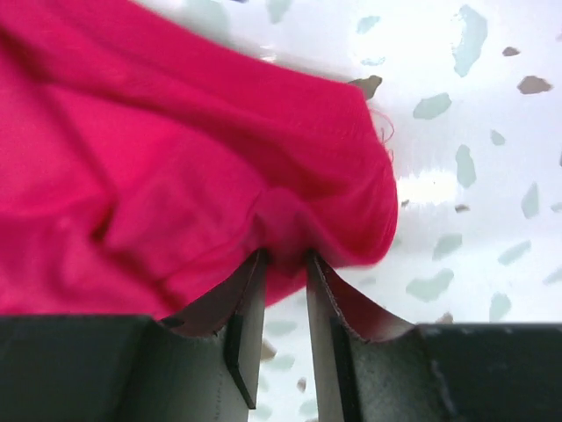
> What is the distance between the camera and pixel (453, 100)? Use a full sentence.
From the viewpoint of this photo, pixel (453, 100) is 12.9 cm away.
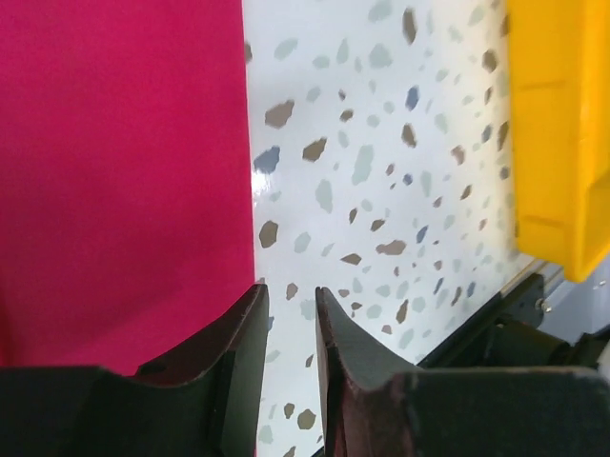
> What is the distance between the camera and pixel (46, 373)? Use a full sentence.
From the viewpoint of this photo, pixel (46, 373) is 3.3 cm away.
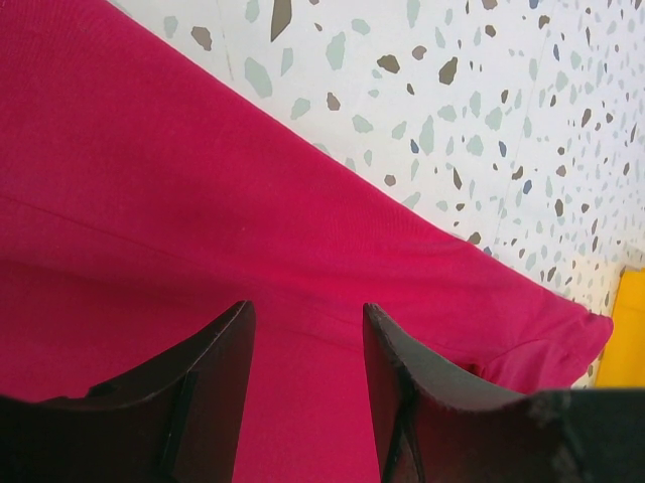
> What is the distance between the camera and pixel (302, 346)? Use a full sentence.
From the viewpoint of this photo, pixel (302, 346) is 23.6 cm away.
